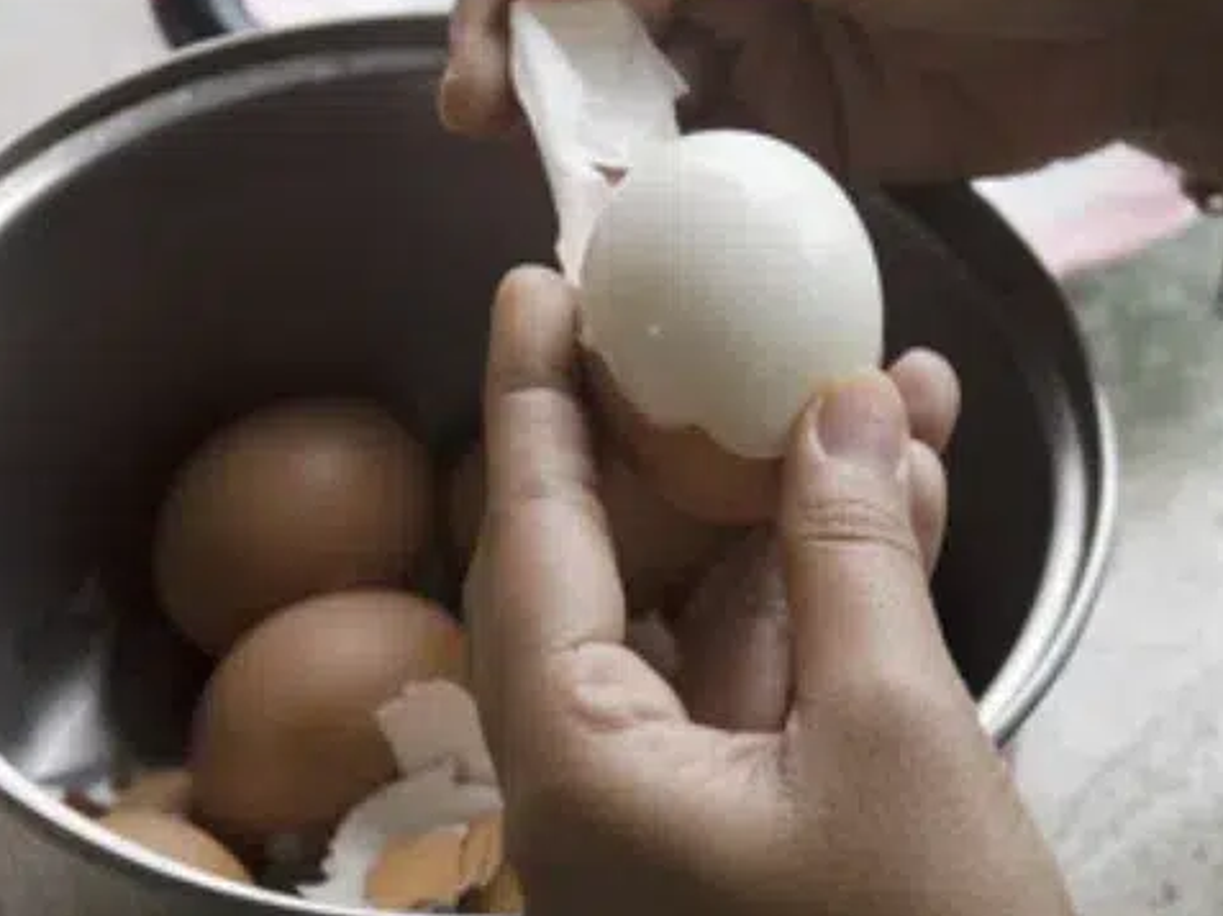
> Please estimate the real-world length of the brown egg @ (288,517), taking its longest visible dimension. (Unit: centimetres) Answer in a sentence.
In the real world, the longest dimension of the brown egg @ (288,517) is about 5.1 centimetres.
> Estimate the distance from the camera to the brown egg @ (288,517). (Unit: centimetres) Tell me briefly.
The depth of the brown egg @ (288,517) is 59.7 centimetres.
